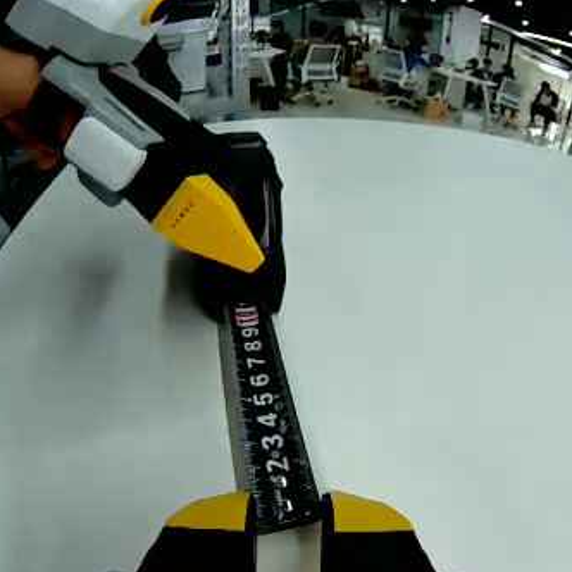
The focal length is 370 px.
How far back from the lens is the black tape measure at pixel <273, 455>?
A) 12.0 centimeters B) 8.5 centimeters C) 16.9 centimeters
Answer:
A
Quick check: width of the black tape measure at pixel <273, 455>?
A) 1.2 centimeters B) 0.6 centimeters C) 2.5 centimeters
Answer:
C
